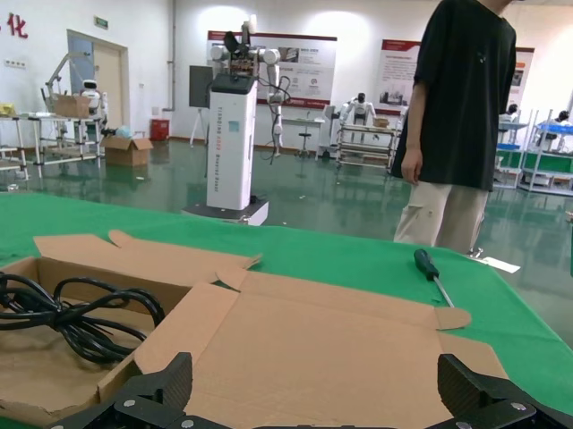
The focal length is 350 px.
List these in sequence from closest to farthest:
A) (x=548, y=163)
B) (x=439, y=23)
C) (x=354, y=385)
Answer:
(x=354, y=385)
(x=439, y=23)
(x=548, y=163)

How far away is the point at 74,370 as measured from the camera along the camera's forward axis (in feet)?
1.149

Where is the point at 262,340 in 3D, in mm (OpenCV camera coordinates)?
(-25, 121, 342)

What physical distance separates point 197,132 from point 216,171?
4703mm

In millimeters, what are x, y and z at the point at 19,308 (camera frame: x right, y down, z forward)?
(-300, 103, 386)

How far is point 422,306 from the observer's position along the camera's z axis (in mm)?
438

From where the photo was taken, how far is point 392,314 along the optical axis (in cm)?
41.2

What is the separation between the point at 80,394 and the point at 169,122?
287.01 inches

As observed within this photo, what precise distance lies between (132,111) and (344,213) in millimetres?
4596

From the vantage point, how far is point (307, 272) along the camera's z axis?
0.618 meters

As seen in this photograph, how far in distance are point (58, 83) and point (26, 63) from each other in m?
0.443

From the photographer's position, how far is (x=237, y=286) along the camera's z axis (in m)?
0.426

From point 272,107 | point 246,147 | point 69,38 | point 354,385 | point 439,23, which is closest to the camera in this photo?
point 354,385

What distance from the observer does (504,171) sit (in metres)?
5.891

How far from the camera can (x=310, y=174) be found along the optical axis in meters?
5.468

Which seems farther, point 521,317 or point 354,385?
point 521,317

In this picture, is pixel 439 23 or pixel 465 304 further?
pixel 439 23

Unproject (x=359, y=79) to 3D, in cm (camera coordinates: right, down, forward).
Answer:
(127.3, -245.5, 627.0)

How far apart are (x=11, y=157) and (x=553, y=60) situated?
816.3 cm

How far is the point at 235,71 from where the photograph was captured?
8.208ft

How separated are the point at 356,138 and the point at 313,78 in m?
1.360

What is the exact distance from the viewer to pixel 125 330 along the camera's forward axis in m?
0.394

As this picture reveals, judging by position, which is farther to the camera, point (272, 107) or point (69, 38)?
point (69, 38)
